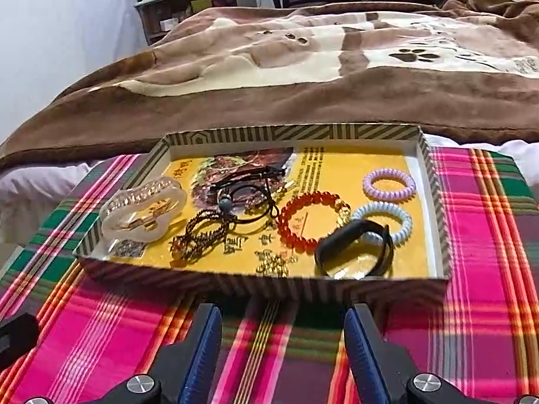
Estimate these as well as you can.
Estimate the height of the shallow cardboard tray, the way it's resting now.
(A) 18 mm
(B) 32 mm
B
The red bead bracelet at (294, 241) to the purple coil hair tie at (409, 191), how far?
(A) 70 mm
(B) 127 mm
B
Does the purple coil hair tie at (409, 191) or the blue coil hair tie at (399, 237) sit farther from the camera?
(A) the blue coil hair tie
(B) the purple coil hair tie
B
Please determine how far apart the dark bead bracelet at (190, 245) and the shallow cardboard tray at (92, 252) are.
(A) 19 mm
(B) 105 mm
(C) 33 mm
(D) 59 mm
B
